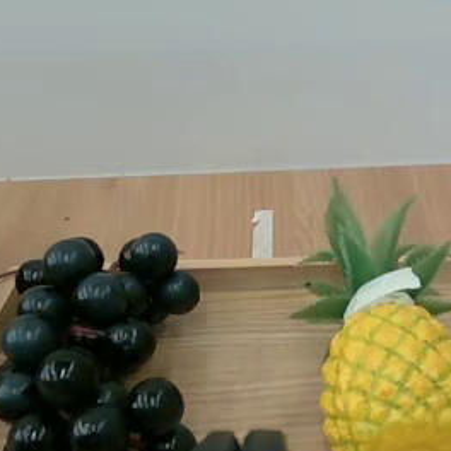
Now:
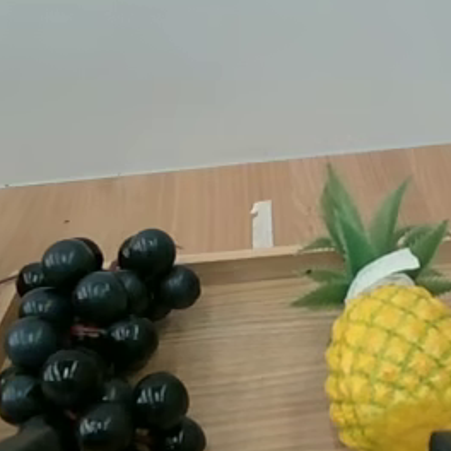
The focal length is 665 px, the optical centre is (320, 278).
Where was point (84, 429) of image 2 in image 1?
[78, 431]
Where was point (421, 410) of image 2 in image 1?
[415, 430]
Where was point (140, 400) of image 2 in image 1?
[136, 405]
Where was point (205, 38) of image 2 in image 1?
[217, 45]
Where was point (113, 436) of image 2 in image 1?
[107, 439]
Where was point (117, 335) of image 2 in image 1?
[115, 338]
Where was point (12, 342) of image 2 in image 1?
[10, 339]
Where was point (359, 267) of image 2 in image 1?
[360, 283]
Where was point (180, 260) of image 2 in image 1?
[180, 265]
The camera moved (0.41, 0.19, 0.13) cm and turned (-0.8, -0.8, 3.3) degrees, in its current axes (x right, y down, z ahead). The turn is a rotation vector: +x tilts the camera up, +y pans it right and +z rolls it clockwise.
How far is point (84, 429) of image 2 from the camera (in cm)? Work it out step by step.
Same point in image 1: (78, 431)
Lens distortion: small
Corrected for the turn = (78, 431) rotated by (0.8, 0.8, -3.3) degrees = (98, 434)
Parallax in x = 98 - 84 = 14 px
Pixels from centre = 98 - 320 = -222 px
Depth = (focal length * move right - pixels from centre * move ahead) / parallax = (665 * 0.41 - (-222) * 0.13) / 14 = (272.65 - (-28.86)) / 14 = 301.51 / 14 = 21.5 cm
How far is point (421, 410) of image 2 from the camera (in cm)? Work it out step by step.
Same point in image 1: (415, 430)
Lens distortion: small
Corrected for the turn = (415, 430) rotated by (0.8, 0.8, -3.3) degrees = (433, 415)
Parallax in x = 433 - 421 = 12 px
Pixels from centre = 433 - 320 = 113 px
Depth = (focal length * move right - pixels from centre * move ahead) / parallax = (665 * 0.41 - 113 * 0.13) / 12 = (272.65 - 14.69) / 12 = 257.96 / 12 = 21.5 cm
